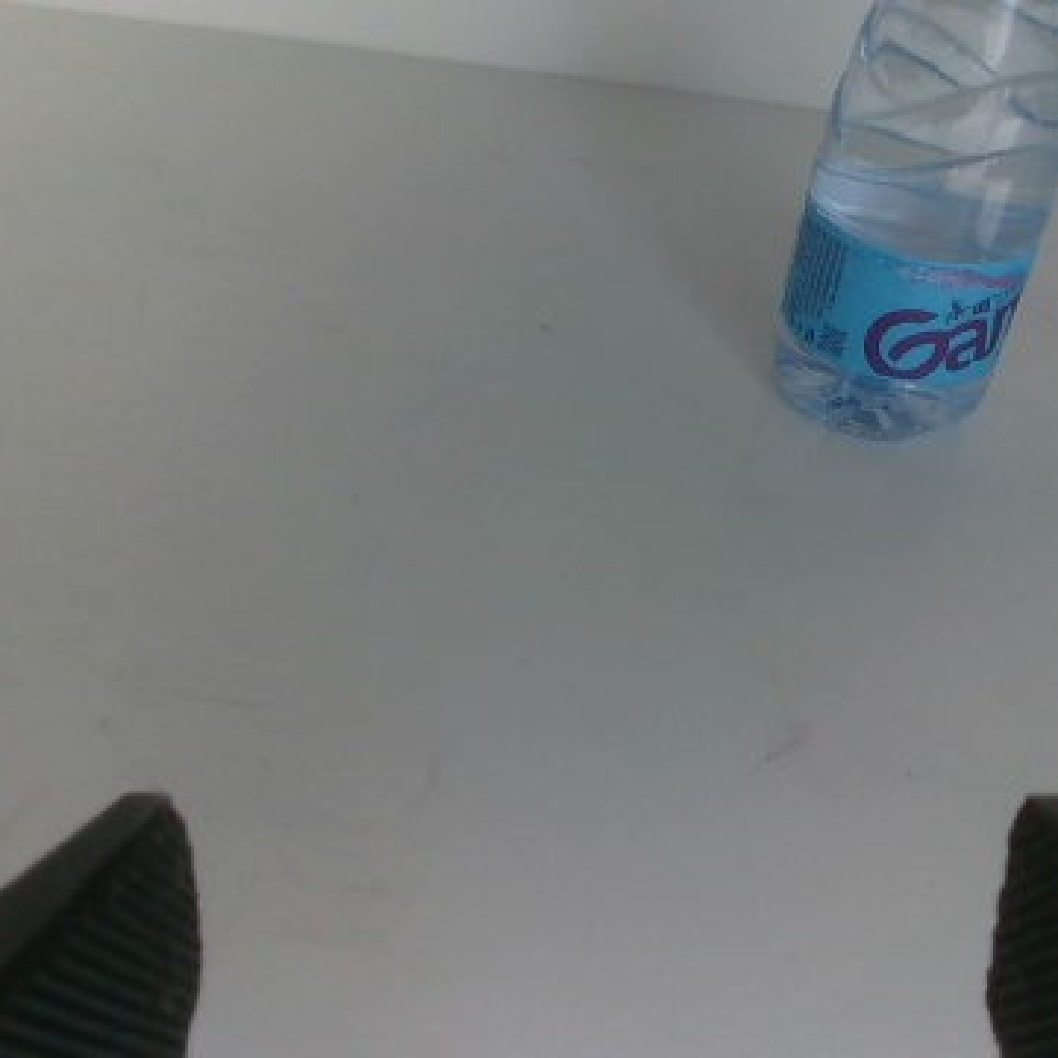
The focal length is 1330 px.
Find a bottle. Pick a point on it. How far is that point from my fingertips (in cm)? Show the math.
Where the fingertips would meet: at (607, 881), depth ≈ 11.9 cm
Bottle: at (956, 98), depth ≈ 34.3 cm
Ahead = object depth − fingertip depth = 34.3 − 11.9 = 22.4 cm
Right of the fingertips ≈ 10.2 cm
Down from the fingertips ≈ -14.2 cm
Straight-line distance = √(ahead² + right² + down²) = √(22.4² + 10.2² + (-14.2)²) = 28.4 cm
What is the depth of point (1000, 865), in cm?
28.5
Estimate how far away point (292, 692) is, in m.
0.30
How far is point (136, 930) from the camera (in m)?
0.10
